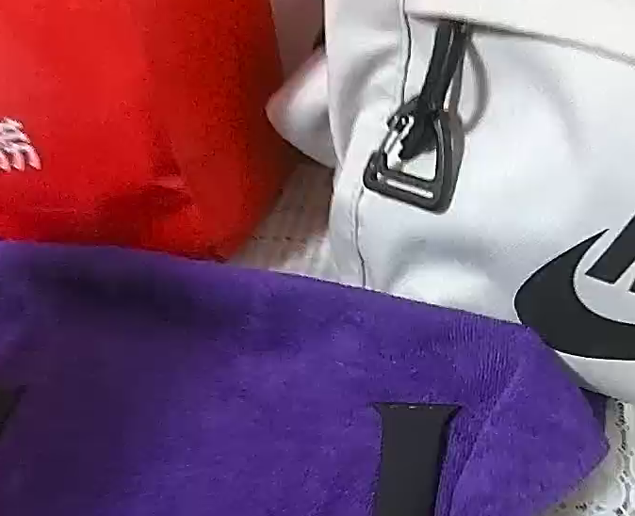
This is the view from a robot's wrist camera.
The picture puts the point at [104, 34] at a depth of 18.6 centimeters.
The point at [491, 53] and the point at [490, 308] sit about 8.7 centimeters from each other.
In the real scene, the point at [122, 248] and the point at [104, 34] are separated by 10.0 centimeters, point to point.
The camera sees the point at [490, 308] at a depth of 19.6 centimeters.
